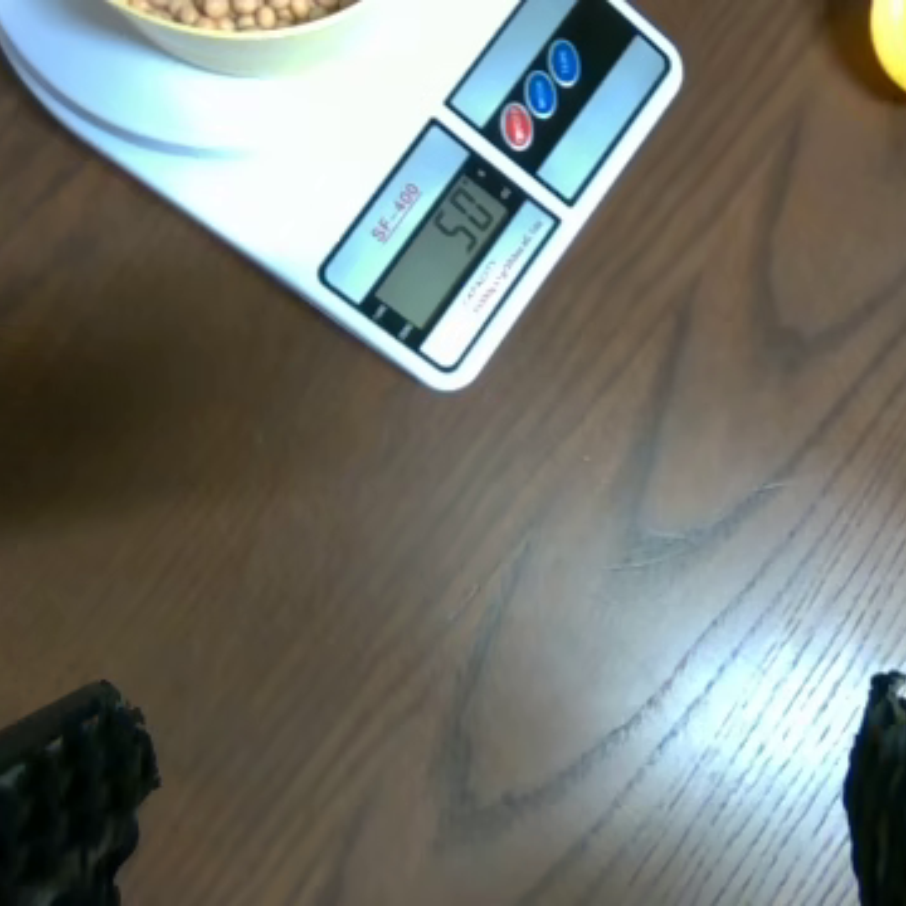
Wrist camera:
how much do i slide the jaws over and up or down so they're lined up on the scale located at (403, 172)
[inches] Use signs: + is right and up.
-1.3, 1.4
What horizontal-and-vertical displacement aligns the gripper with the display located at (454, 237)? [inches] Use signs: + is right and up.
-0.7, 0.6
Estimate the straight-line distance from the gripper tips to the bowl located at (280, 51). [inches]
7.9
